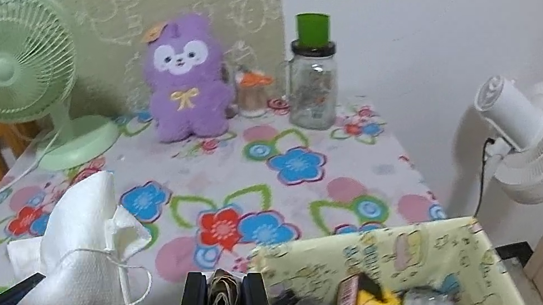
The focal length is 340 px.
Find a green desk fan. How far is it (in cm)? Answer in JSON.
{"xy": [12, 48], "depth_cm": 37.6}
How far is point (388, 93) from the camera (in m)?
0.65
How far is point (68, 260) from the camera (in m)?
0.11
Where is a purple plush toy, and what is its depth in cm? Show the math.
Location: (183, 63)
Opposite edges: (147, 83), (220, 72)
Span in the image = sqrt((220 - 147)**2 + (83 - 72)**2) = 74 px
True span ~ 12.4 cm
Depth = focal length * true span / span in the image = 340 * 12.4 / 74 = 57.0 cm
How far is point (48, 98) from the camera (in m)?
0.46
